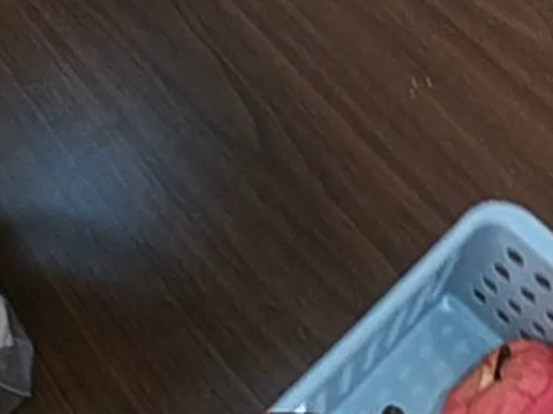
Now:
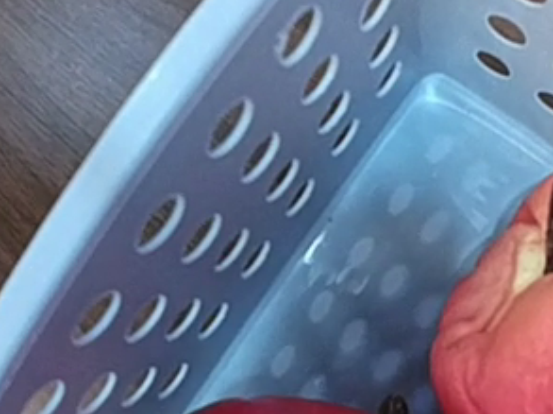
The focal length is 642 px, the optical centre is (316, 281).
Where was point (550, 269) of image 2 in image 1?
[495, 379]
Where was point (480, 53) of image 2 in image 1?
[474, 290]
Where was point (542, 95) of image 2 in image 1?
[498, 312]
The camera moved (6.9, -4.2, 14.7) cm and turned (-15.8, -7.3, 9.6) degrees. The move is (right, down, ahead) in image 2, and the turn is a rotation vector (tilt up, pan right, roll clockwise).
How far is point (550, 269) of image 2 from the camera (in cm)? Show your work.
Match in image 1: (495, 379)
Lens distortion: too large to triangulate
Depth ≈ 9.1 cm
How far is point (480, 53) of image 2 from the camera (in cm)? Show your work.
Match in image 1: (474, 290)
Lens distortion: too large to triangulate
Depth ≈ 11.9 cm
